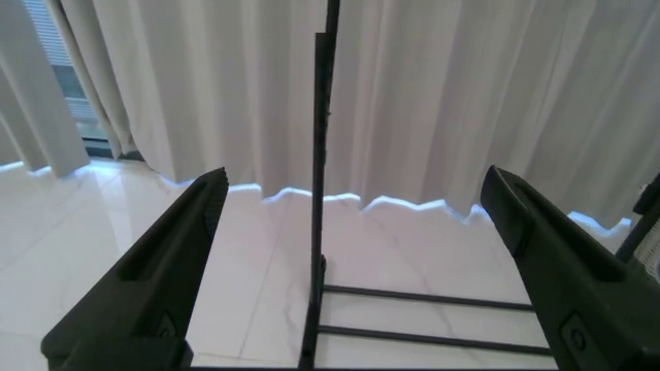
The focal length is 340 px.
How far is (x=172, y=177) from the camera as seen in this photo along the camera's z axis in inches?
56.94

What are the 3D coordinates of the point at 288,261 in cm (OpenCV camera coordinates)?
(-14.0, 25.2, 113.3)

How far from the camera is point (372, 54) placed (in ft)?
3.73

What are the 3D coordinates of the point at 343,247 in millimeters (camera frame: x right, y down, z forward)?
(52, 219, 1205)

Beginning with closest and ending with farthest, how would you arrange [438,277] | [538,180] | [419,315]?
[419,315] → [438,277] → [538,180]

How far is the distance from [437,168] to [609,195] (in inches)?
27.59

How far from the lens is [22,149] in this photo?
141.1cm

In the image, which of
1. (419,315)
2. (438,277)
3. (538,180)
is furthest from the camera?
(538,180)

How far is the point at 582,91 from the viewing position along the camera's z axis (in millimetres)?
1151

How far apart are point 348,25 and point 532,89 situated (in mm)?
674

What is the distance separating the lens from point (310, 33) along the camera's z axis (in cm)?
112.1

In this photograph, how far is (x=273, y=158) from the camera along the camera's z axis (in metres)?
1.36

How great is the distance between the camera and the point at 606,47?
1.08 m

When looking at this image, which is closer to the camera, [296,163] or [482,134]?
[482,134]

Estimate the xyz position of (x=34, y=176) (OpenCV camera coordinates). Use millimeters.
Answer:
(-1276, -44, 1423)

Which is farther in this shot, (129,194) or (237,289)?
(129,194)

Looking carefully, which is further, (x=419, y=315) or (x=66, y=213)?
(x=66, y=213)

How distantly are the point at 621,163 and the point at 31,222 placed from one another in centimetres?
221.1

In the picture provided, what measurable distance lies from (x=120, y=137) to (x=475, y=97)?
1.49m

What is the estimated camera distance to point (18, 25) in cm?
119.2

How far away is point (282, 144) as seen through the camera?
135.3 cm

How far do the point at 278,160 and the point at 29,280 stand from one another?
2.896ft

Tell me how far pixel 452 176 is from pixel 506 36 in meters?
0.55
